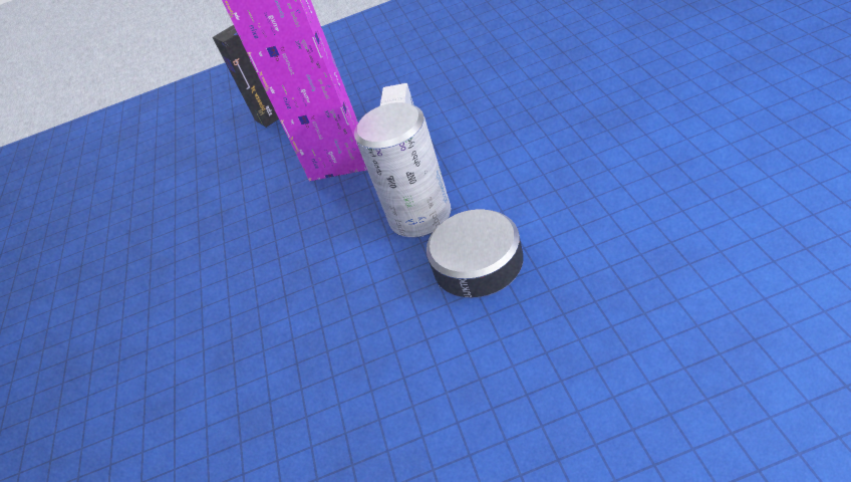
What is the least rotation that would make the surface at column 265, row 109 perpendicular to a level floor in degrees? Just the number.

0

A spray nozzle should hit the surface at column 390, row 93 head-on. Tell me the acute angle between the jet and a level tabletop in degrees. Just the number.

90

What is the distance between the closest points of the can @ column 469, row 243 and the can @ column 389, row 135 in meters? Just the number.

0.022

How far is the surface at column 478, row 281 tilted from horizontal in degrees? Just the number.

88

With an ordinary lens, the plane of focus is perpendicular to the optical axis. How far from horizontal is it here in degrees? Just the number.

47

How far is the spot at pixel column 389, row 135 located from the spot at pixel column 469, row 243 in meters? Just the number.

0.119

